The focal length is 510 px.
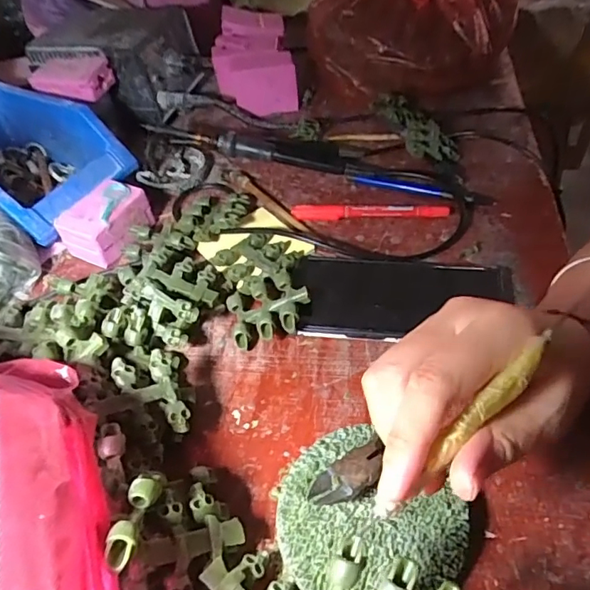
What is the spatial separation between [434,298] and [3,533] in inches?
11.79

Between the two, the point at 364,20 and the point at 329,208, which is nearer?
the point at 329,208

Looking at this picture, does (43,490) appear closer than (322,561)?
Yes

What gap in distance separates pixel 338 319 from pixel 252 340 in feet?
0.216

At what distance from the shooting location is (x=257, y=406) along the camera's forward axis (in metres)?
0.346

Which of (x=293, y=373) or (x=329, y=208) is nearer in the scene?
(x=293, y=373)

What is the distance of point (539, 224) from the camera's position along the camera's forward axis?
0.442m

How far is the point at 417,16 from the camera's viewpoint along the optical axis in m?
0.540

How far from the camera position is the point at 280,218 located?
0.472 m

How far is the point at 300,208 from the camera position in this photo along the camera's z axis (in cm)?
46.9

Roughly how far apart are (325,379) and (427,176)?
0.797ft

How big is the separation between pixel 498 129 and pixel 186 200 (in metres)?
0.335

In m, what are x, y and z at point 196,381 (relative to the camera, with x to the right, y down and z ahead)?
(-0.069, 0.062, 0.364)

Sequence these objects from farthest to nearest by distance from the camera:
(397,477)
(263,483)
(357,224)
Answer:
(357,224), (263,483), (397,477)

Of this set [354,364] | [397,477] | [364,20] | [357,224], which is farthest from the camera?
[364,20]

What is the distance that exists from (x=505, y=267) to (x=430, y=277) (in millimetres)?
65

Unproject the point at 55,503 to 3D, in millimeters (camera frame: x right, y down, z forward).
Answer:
(-97, 85, 209)

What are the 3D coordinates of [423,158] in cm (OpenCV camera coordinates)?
(12.4, -13.0, 49.0)

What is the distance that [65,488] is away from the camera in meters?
0.217

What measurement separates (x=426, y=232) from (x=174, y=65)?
0.337 meters

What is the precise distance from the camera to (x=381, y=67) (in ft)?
1.830

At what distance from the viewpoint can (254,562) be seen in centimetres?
26.1

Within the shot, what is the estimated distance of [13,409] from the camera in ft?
0.770
